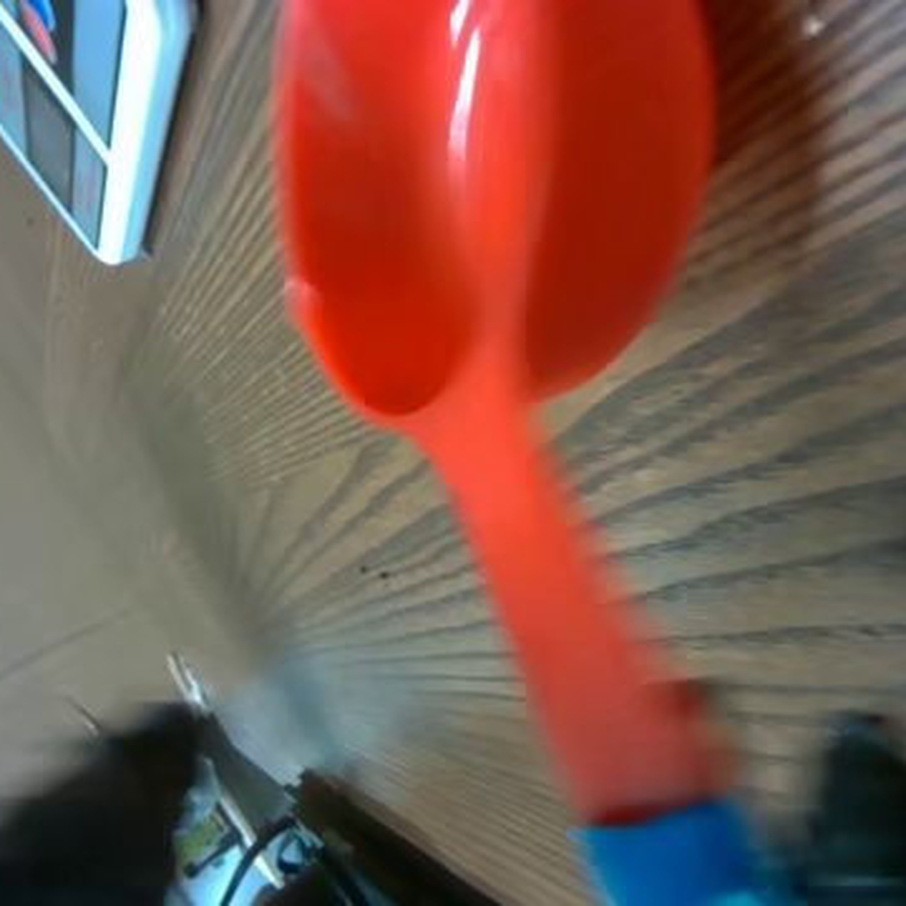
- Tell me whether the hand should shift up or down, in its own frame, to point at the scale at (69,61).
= up
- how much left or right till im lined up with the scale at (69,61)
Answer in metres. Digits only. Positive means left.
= 0.117
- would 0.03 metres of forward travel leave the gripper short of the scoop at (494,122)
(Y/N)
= N
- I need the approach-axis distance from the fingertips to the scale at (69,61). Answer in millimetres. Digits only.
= 159
